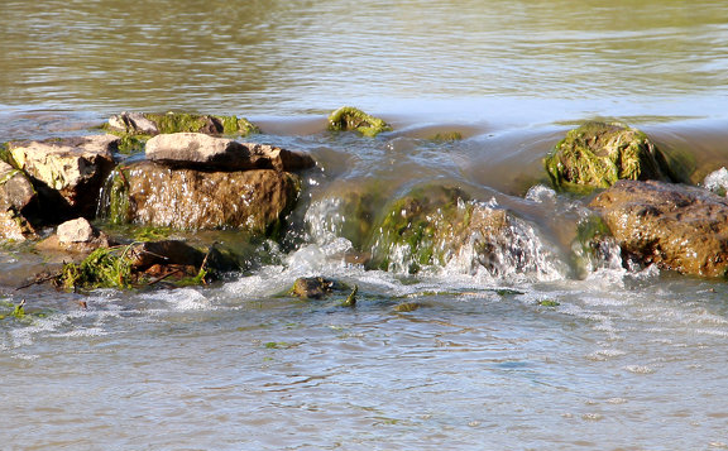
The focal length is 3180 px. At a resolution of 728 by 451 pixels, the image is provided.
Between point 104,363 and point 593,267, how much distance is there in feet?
11.8

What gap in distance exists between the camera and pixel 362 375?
43.8 ft

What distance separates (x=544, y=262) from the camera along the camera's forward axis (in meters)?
16.4

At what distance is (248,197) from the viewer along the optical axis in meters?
17.5

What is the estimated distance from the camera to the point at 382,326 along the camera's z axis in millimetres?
14701

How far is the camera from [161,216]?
17.5 metres

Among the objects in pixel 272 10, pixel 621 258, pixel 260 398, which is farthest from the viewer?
pixel 272 10

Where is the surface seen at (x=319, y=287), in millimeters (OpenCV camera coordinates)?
(-221, 304, 15637)

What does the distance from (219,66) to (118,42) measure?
1544 millimetres

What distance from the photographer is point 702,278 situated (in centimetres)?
1616

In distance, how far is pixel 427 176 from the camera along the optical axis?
17.8m

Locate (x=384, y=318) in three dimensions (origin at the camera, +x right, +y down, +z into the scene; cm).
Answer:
(10, 44, 1494)

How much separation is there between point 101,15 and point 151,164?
7931 millimetres

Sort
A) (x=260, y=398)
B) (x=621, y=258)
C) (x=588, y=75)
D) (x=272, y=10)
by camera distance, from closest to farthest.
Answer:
(x=260, y=398), (x=621, y=258), (x=588, y=75), (x=272, y=10)

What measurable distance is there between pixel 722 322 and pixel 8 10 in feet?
39.5

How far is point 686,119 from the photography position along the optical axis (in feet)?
64.4

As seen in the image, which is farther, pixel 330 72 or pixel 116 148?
pixel 330 72

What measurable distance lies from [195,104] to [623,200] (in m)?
4.55

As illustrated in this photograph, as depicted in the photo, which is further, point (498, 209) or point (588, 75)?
point (588, 75)

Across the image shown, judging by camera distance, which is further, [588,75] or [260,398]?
[588,75]

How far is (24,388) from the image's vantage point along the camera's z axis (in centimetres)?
1301

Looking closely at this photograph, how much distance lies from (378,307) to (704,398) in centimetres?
286

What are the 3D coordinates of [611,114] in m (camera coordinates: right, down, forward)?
(1.55, -0.70, 20.07)
